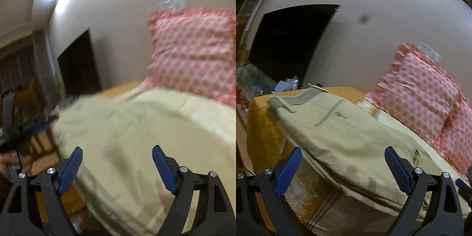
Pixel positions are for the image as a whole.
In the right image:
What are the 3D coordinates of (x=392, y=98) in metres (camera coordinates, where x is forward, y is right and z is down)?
(0.540, 0.197, -0.097)

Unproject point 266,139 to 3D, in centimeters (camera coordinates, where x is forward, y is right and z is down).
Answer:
(15.5, -16.0, 3.9)

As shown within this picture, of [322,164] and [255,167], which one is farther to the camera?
[255,167]

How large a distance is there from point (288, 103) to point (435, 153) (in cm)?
63.8

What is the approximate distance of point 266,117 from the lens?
0.153 metres

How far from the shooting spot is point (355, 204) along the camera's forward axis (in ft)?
0.415

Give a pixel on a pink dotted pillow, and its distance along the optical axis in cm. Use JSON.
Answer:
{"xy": [426, 101], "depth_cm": 49.8}

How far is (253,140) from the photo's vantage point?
0.192 m

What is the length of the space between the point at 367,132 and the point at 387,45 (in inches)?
25.43

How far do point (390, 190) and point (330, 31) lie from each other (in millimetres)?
968

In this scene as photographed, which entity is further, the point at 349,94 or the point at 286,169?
the point at 349,94

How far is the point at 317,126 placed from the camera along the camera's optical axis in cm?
17.5

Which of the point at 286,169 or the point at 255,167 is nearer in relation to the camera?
the point at 286,169

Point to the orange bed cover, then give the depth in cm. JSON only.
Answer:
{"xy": [260, 130], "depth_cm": 16.5}

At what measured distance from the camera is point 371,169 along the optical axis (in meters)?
0.156

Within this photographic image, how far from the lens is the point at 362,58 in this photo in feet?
2.178

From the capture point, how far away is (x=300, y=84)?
672mm

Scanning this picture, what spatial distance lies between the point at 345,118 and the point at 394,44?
2.133 feet

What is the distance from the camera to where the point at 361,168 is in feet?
0.454
